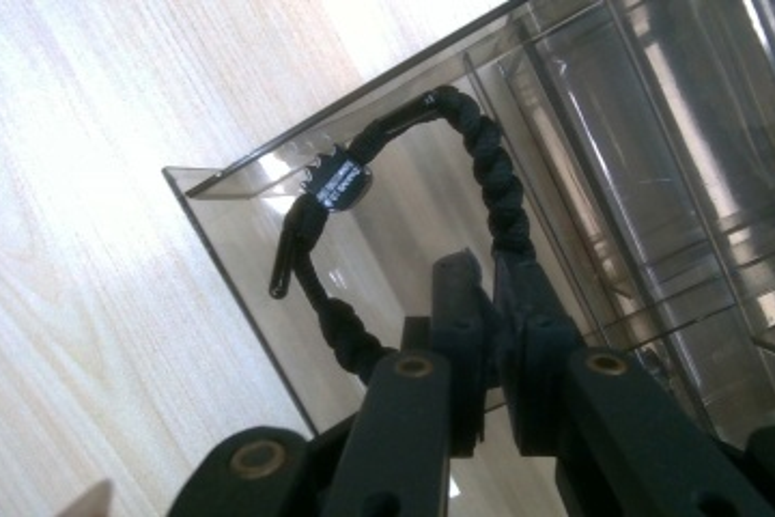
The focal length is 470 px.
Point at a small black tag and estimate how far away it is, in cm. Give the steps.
Location: (339, 184)
Opposite edges: (316, 161), (358, 198)
Apparent size = √((358 - 316)² + (198 - 161)²) = 56 px
Physical size ≈ 1.1 cm
Depth = focal length · physical size / apparent size = 470 · 1.1 / 56 = 9.2 cm
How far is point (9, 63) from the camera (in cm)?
14.9
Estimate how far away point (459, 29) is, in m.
0.14
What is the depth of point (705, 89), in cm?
14.6
